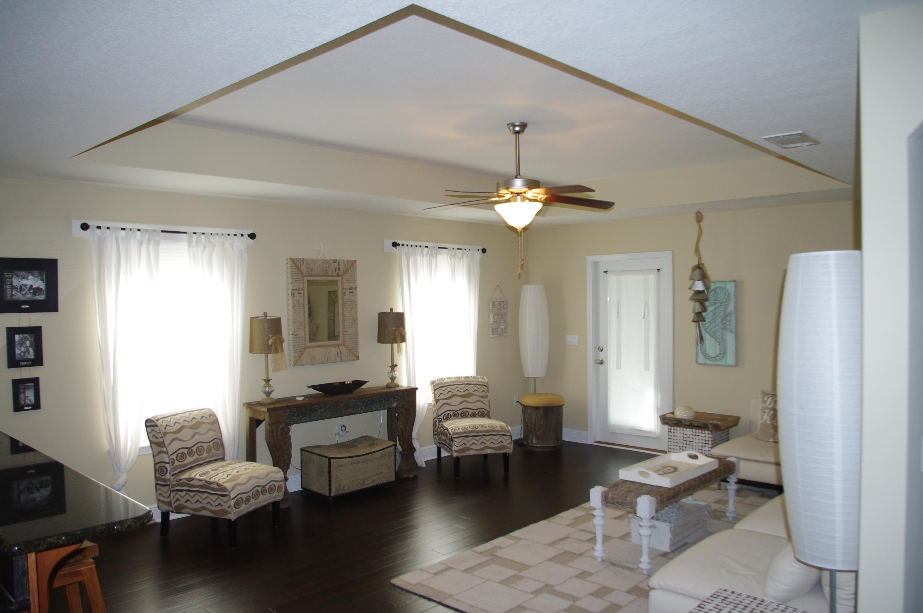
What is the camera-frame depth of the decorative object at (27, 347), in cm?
446.1
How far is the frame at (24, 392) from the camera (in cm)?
445.4
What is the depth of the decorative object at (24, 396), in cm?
445.4
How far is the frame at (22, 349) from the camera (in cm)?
446.1
